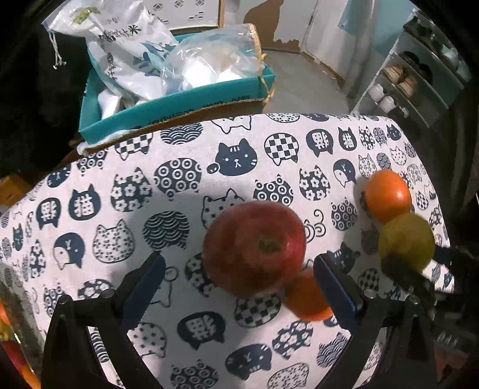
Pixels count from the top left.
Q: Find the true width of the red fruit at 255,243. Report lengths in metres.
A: 0.065 metres.
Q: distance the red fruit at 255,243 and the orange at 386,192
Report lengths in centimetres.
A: 15.1 centimetres.
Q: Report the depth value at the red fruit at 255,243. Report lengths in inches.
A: 3.8 inches.
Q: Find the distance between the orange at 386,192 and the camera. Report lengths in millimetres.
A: 141 millimetres.
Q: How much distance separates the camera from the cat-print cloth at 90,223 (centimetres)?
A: 12.5 centimetres.
